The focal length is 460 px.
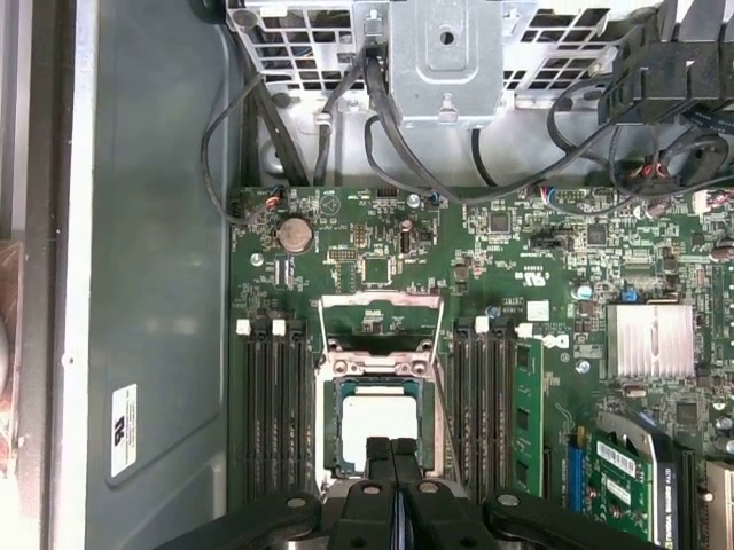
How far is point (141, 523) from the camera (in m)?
0.18

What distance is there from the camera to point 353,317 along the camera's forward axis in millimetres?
273

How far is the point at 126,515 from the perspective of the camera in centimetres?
16.6

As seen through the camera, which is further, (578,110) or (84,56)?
(578,110)

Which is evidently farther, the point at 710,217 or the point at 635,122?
the point at 710,217

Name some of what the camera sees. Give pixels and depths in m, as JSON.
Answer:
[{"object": "cpu cover", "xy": [381, 299], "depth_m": 0.273}]

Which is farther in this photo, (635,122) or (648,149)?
(648,149)

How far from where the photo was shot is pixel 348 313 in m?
0.27

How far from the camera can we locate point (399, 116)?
19.7 centimetres

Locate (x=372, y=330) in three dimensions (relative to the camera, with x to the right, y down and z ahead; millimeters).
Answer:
(5, 30, 273)

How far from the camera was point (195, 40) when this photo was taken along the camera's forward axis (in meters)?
0.23

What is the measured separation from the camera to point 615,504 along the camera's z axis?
0.22 metres

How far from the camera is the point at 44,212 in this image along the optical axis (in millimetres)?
127

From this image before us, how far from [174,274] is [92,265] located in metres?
0.08

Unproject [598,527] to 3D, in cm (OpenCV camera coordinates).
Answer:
(4.9, 5.2, 9.5)

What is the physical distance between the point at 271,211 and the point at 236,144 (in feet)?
0.17

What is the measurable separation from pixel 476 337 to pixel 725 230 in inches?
6.46

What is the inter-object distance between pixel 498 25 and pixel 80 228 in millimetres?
181
